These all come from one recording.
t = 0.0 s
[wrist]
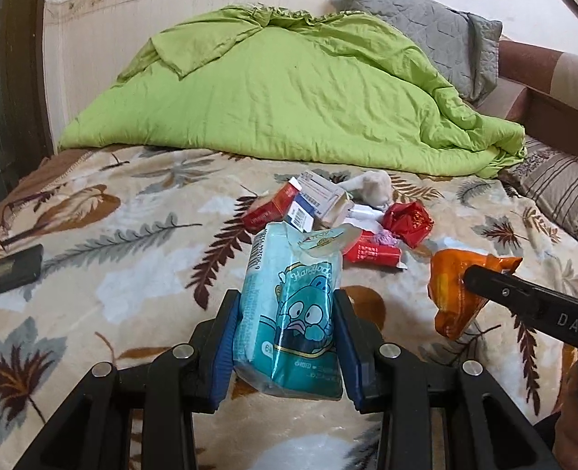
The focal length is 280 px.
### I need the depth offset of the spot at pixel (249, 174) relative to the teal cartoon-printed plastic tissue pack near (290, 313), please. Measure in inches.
15.1

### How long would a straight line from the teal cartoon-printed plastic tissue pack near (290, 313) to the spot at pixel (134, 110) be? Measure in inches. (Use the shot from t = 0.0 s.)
24.4

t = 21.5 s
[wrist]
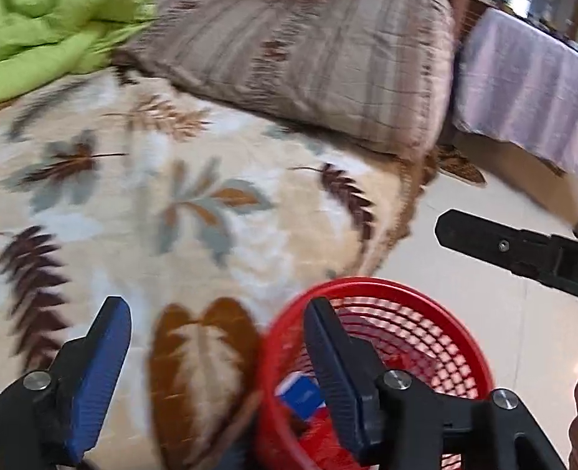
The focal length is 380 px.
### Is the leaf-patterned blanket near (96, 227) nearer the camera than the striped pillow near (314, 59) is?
Yep

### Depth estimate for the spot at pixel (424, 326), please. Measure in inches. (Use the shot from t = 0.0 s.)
9.6

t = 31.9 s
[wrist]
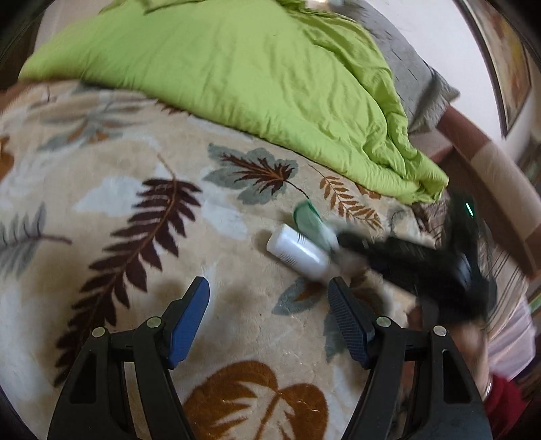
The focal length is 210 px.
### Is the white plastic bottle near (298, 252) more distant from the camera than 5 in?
Yep

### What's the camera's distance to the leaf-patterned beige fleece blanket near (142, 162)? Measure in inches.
6.7

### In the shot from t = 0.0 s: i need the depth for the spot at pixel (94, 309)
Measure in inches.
8.4

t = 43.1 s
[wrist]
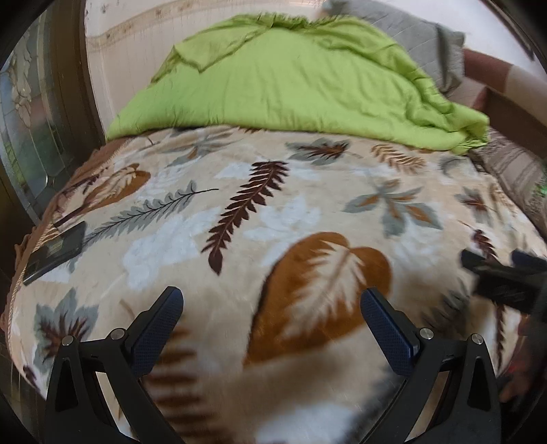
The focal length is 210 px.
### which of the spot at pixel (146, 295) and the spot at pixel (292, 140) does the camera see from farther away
spot at pixel (292, 140)

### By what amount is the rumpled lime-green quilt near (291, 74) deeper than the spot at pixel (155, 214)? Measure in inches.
8.2

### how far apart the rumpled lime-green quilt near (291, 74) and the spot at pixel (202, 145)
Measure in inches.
12.5

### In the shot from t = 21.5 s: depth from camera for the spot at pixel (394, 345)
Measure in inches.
14.8

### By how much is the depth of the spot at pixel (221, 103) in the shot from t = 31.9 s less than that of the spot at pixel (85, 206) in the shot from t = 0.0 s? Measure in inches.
2.2

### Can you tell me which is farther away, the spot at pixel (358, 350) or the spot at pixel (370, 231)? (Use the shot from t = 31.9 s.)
spot at pixel (370, 231)

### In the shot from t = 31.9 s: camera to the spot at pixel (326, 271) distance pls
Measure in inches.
8.0

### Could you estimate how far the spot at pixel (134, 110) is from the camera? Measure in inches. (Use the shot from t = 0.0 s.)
20.4

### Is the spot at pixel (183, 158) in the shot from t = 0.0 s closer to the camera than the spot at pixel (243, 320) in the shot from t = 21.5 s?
Nope

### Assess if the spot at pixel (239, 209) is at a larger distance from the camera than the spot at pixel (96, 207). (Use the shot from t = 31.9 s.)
Yep

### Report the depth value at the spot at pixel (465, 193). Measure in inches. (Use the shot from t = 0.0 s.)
21.5

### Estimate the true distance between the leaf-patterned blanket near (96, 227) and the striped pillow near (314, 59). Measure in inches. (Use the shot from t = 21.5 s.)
16.3

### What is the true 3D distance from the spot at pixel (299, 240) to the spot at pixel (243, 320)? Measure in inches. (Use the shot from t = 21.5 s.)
4.5

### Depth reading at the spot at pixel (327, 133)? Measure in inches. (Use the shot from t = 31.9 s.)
16.3

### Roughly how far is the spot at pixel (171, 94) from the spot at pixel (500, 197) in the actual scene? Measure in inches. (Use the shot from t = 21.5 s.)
61.7

